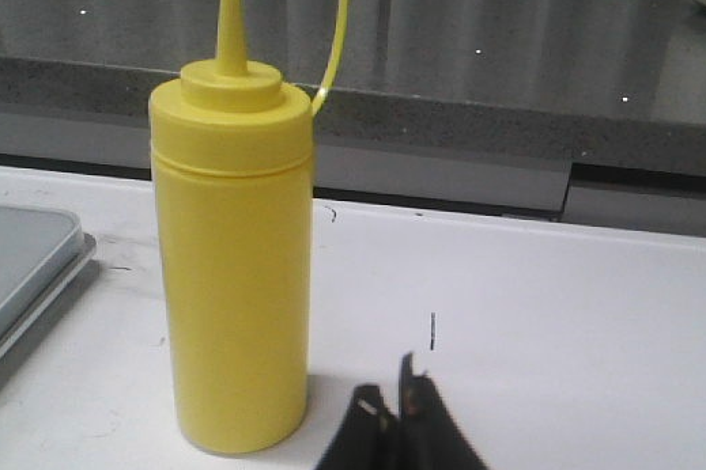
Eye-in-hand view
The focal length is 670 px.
the bottle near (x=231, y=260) forward offset from the fingertips along the tool axis ... 14.0 cm
fingertips → the scale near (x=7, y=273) ... 31.7 cm
sideways alignment to the bottle ... 6.2 cm left
